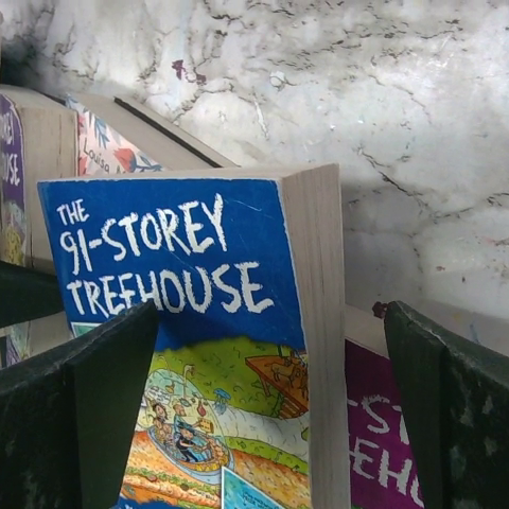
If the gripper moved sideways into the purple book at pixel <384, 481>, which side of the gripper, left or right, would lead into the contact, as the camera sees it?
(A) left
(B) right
(B)
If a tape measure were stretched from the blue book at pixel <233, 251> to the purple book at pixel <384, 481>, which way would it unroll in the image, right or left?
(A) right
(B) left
(A)
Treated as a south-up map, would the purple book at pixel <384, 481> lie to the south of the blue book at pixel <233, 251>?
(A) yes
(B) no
(B)
